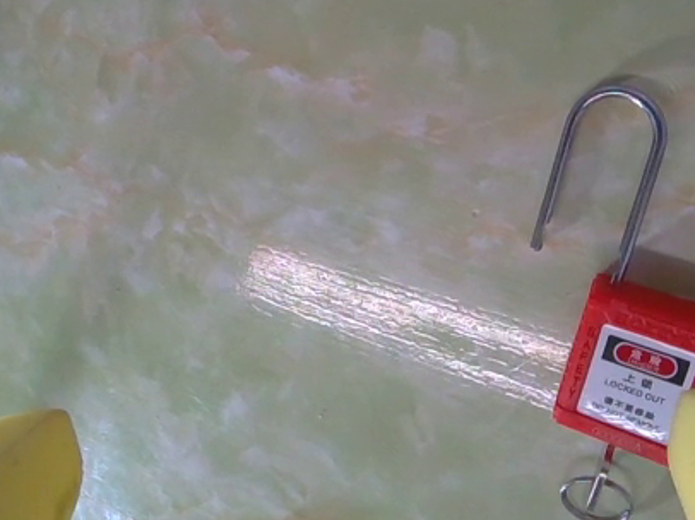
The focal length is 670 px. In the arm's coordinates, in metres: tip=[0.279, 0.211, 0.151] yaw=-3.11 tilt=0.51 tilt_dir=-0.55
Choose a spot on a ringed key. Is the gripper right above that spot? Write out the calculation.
Ringed key: pixel (598, 496)
Spot straight below the gripper: (549, 219)
Error right in the picture ~ 0.019 m
Error up in the picture ~ -0.098 m
Picture right, in the arm's axes = (cos(yaw), sin(yaw)) = (cos(-3.11), sin(-3.11)) = (-1.000, -0.032)
Picture up, in the arm's axes = (-sin(yaw), cos(yaw)) = (0.032, -1.000)
Move = error right * picture right + error up * picture up = 0.019 * (-1.000, -0.032) + (-0.098) * (0.032, -1.000) = (-0.022, 0.097) m
Target = tip + move = (0.279, 0.211) + (-0.022, 0.097) = (0.257, 0.308) m
Distance to move = sqrt((-0.022)**2 + 0.097**2) = 0.099 m
Lined up (within 0.02 m)? 0.099 >= 0.02, so no
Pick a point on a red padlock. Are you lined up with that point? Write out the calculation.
Red padlock: pixel (642, 365)
Spot straight below the gripper: (549, 219)
Error right in the picture ~ 0.031 m
Error up in the picture ~ -0.037 m
Picture right, in the arm's axes = (cos(yaw), sin(yaw)) = (cos(-3.11), sin(-3.11)) = (-1.000, -0.032)
Picture up, in the arm's axes = (-sin(yaw), cos(yaw)) = (0.032, -1.000)
Move = error right * picture right + error up * picture up = 0.031 * (-1.000, -0.032) + (-0.037) * (0.032, -1.000) = (-0.032, 0.036) m
Target = tip + move = (0.279, 0.211) + (-0.032, 0.036) = (0.247, 0.247) m
Distance to move = sqrt((-0.032)**2 + 0.036**2) = 0.048 m
Lined up (within 0.02 m)? 0.048 >= 0.02, so no
